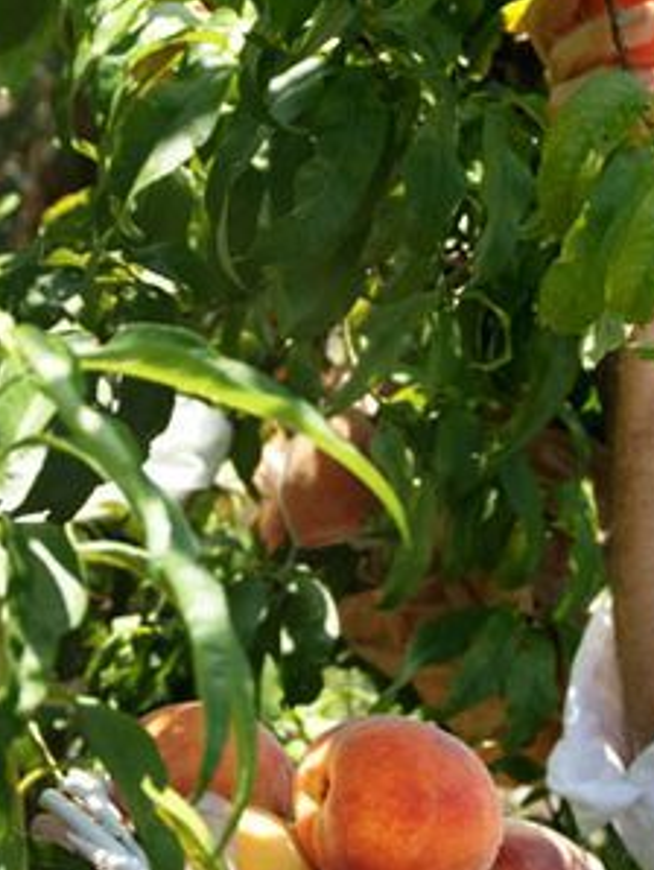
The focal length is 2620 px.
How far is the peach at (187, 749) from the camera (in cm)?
121.3
